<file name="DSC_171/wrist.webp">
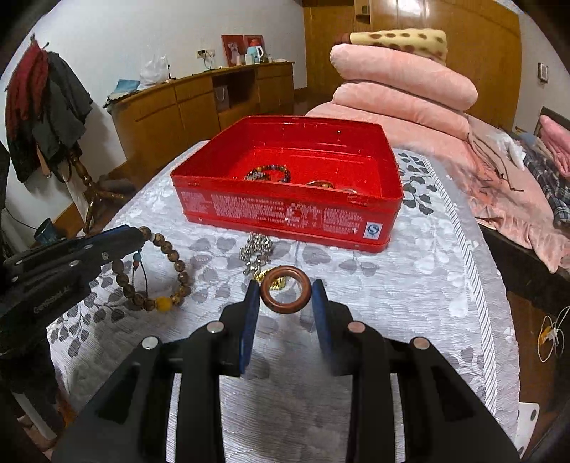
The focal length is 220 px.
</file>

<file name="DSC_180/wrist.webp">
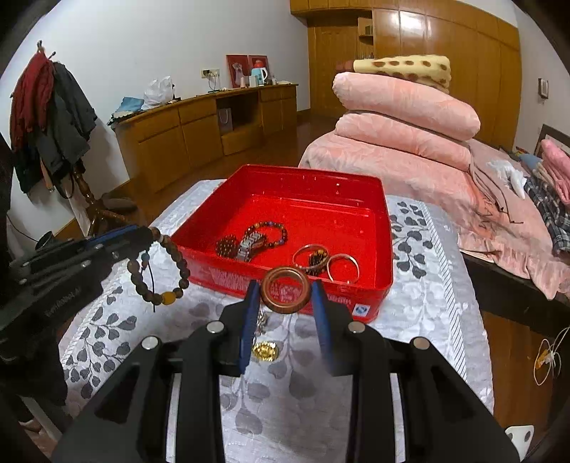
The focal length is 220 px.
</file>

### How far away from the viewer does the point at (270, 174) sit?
15 in

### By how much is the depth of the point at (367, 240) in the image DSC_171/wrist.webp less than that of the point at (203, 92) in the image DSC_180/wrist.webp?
63 in

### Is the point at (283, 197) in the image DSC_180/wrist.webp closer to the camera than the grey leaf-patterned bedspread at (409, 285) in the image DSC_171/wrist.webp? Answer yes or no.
No

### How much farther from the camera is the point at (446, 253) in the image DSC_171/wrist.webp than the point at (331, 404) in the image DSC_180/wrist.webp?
2 in

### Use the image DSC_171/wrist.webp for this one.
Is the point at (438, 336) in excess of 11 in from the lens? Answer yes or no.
No

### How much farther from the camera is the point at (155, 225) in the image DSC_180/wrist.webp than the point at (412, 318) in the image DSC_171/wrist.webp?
8 in

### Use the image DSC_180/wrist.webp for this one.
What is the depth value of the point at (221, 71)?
73 in

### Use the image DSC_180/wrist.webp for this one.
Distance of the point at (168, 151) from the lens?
54 in

